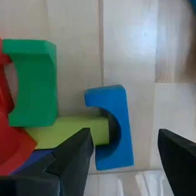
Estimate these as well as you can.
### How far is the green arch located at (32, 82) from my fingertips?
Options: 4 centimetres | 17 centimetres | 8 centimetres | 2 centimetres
8 centimetres

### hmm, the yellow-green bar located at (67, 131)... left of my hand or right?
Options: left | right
left

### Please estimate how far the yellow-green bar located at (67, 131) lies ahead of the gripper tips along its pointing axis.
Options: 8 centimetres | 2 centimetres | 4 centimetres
4 centimetres

